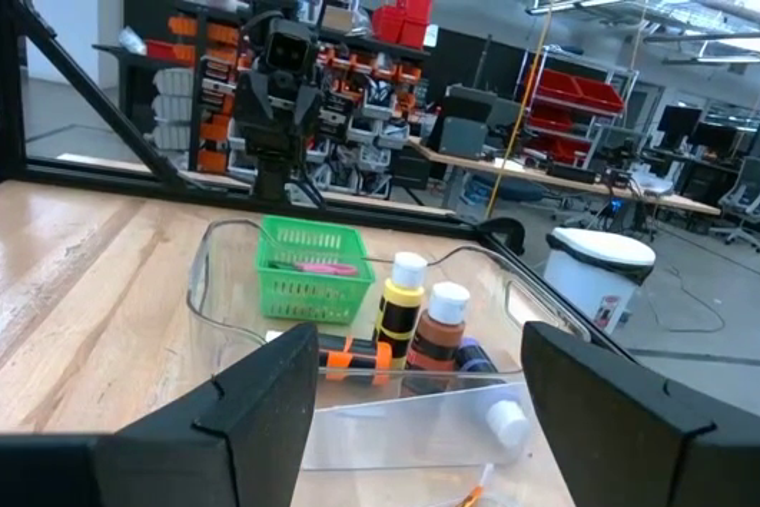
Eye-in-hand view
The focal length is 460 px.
Input: Does the basket seen at (304,295) lie on the left-hand or right-hand side of the gripper?
a: right
b: left
Output: b
Input: Along the tool's pointing axis, how far past the tip is the yellow bottle?
a: 155 mm
b: 62 mm
c: 98 mm
d: 245 mm
Output: d
Input: How deep is the basket seen at (304,295) relative to the fingertips, in the gripper's pointing direction?
a: 69 mm
b: 300 mm
c: 113 mm
d: 184 mm
Output: b
